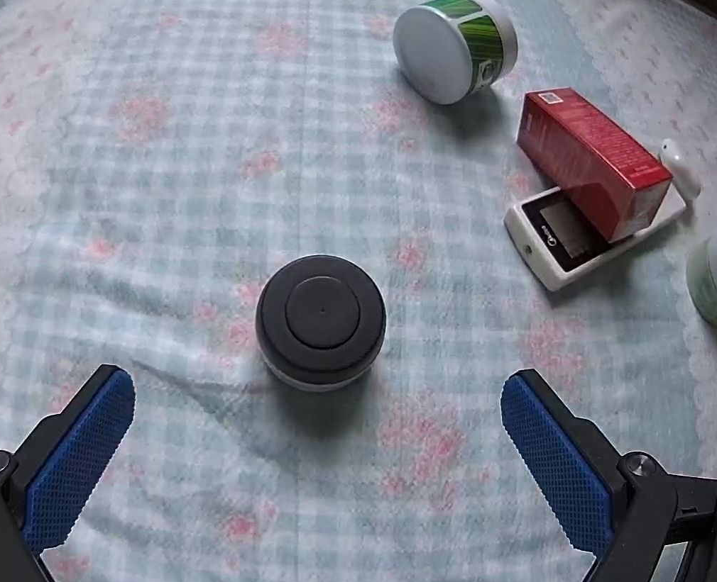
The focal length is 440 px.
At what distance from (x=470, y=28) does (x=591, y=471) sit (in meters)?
0.245

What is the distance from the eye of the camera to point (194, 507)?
0.178 meters

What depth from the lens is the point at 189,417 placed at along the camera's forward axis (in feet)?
0.632

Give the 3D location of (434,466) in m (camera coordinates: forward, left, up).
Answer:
(0.199, -0.038, -0.085)

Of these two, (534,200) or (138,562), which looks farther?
(534,200)

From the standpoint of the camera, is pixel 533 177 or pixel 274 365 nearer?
pixel 274 365

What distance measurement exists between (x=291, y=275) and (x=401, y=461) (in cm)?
10.3

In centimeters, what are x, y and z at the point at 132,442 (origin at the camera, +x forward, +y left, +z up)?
(18.3, 10.7, -7.6)

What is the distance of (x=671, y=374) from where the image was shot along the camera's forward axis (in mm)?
232

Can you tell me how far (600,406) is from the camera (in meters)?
0.219

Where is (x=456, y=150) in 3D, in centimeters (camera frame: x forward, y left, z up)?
(26.4, -6.3, 8.8)

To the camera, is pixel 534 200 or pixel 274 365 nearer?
pixel 274 365

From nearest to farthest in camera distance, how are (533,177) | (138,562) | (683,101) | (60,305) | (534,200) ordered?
(138,562) < (60,305) < (534,200) < (533,177) < (683,101)

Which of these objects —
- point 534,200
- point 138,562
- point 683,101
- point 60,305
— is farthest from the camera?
point 683,101

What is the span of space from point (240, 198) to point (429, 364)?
13.5 centimetres

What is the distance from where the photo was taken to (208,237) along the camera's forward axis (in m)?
0.223

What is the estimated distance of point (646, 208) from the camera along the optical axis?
0.684 ft

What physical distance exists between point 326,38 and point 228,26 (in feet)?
0.256

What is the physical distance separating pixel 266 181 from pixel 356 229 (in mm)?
58

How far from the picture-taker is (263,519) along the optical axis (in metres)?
0.181

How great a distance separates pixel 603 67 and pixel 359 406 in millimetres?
366

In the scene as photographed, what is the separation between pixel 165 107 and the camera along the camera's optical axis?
24.8cm

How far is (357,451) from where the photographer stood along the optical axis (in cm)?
19.7
